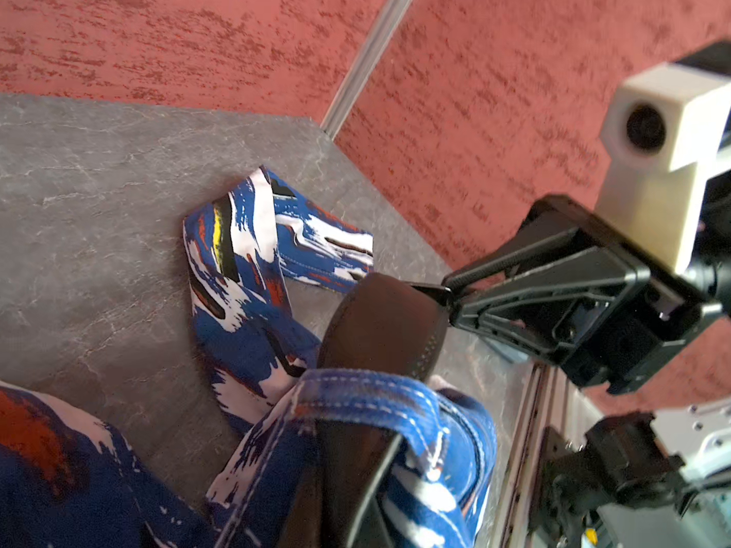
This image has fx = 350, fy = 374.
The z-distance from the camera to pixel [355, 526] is 7 centimeters.
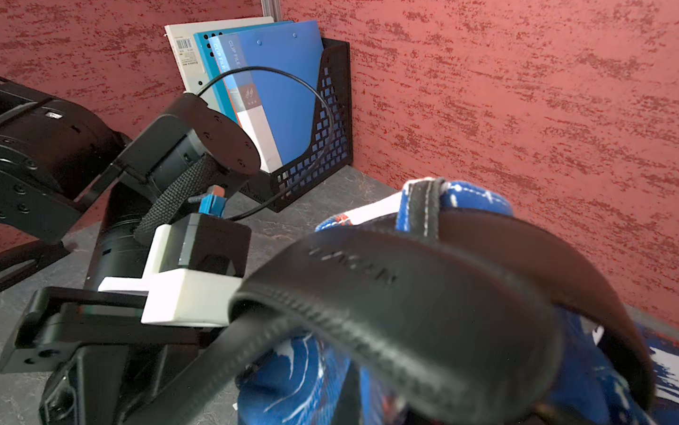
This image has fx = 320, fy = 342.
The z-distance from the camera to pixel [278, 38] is 64 centimeters.
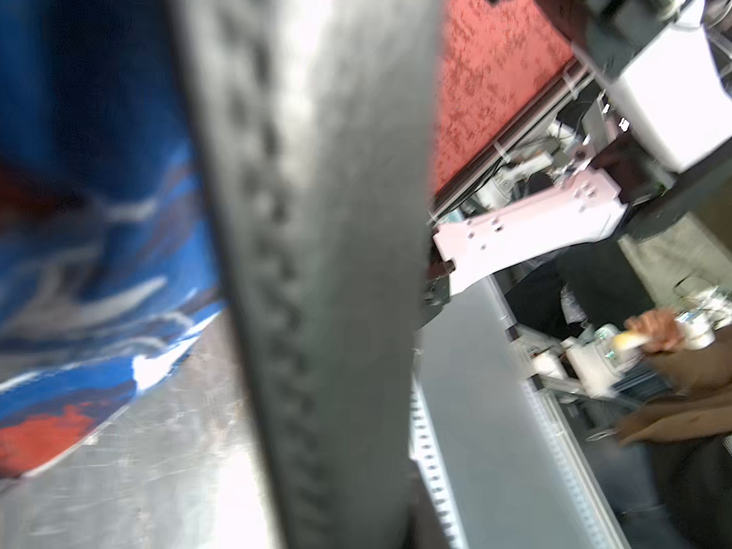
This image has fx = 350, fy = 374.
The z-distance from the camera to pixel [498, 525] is 43 centimeters.
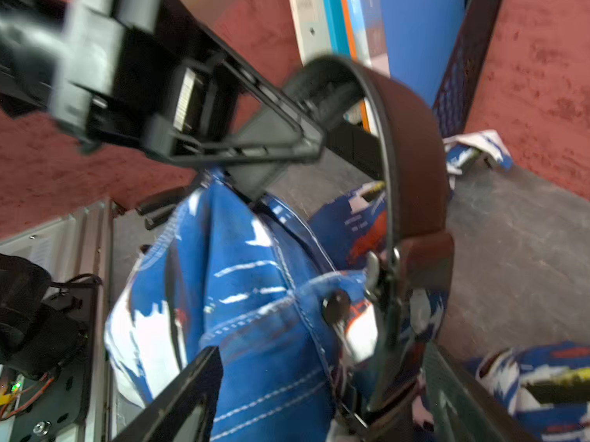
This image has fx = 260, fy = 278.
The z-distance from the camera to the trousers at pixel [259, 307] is 13 centimeters.
